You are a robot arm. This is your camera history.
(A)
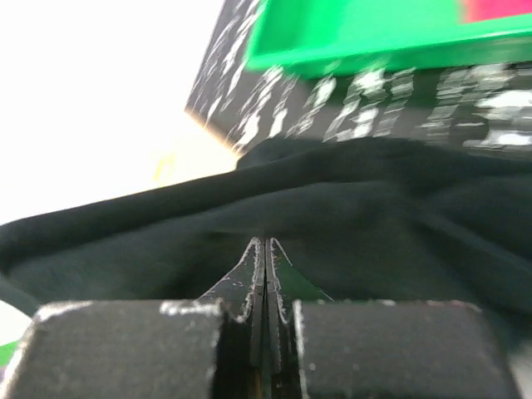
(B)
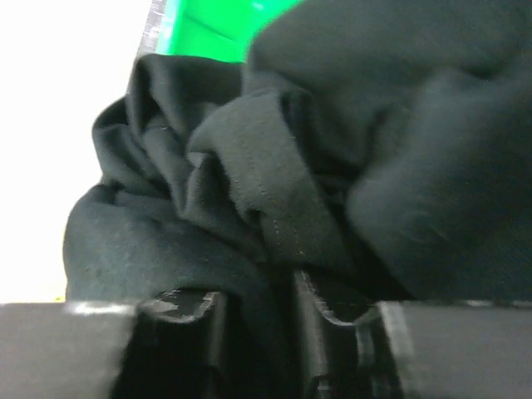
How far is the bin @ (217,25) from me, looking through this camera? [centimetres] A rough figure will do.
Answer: 24
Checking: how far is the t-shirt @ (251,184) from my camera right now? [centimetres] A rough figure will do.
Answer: 10
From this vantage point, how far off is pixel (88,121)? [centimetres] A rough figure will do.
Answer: 44
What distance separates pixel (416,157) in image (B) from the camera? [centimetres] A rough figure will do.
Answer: 10
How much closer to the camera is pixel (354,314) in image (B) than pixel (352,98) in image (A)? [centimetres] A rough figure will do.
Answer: 26
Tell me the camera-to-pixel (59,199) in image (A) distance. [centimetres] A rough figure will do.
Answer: 59
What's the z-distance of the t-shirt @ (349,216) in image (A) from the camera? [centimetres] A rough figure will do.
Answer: 23
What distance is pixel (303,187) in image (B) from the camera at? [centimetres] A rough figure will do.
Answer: 10
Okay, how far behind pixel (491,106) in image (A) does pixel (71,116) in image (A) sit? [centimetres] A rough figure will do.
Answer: 31
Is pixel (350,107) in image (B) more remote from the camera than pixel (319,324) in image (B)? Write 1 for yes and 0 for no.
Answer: 1
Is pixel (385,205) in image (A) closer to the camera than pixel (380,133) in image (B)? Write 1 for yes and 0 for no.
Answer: 0
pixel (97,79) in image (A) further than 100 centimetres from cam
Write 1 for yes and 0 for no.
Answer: 0
